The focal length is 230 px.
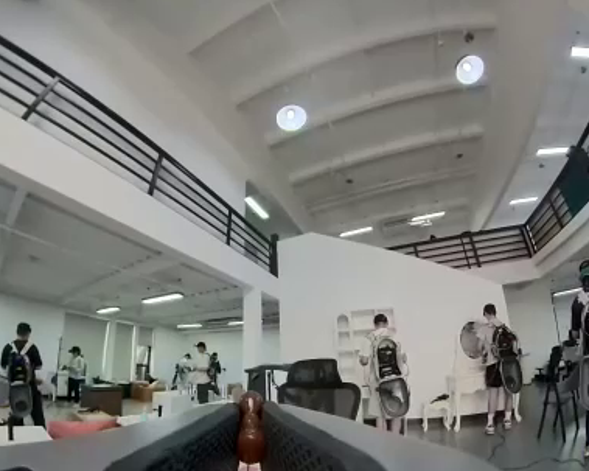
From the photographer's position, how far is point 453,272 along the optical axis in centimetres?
394.8

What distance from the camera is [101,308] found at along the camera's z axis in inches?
186.79

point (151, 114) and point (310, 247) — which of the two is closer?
point (151, 114)

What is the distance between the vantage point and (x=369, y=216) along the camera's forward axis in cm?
934.5

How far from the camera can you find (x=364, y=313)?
3.949 metres

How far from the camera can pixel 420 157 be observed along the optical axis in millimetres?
7011

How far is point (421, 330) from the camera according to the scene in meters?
3.619

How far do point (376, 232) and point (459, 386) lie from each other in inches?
290.04

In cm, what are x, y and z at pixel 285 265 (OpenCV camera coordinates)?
(-19.4, 63.5, 511.5)

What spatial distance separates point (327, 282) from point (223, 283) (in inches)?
81.97

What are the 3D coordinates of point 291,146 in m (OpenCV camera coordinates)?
(-0.046, -2.488, 6.668)

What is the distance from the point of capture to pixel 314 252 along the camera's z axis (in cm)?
497.8

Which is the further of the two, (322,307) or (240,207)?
(240,207)

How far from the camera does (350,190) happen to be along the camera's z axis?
815.3cm

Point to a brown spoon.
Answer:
(249, 426)

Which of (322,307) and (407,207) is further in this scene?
(407,207)

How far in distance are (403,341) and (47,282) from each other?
23.552ft

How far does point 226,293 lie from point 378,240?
6.994m
